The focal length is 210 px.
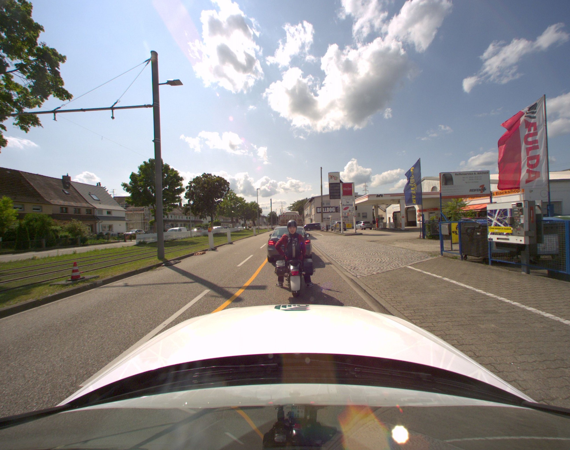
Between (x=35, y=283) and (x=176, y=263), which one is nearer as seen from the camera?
(x=35, y=283)

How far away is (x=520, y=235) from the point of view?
16.8 feet

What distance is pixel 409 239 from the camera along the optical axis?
622 inches

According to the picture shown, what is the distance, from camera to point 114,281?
6748 mm

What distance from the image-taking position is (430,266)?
6590mm

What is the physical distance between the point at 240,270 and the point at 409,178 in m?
15.7

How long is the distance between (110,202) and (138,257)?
3993cm

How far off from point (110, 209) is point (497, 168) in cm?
5198

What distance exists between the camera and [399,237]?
18372 mm

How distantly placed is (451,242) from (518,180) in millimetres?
4582

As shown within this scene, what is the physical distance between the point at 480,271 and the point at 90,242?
34916 mm

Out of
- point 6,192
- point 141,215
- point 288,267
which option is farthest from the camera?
point 141,215

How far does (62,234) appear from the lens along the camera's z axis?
2249cm

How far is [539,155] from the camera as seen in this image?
8.42 metres

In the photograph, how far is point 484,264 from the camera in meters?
6.74

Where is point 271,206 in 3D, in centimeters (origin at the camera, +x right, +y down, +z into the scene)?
(-568, -546, 7028)

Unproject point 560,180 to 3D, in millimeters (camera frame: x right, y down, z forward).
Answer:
(25537, -4000, 20070)

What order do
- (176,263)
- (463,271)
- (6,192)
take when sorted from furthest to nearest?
(6,192) → (176,263) → (463,271)

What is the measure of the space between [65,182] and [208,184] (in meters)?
22.9

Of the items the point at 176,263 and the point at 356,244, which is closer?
the point at 176,263

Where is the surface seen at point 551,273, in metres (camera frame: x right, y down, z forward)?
(6.07, 1.14, 4.92)

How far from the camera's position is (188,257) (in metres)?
11.5

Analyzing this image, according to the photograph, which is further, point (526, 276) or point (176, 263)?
point (176, 263)
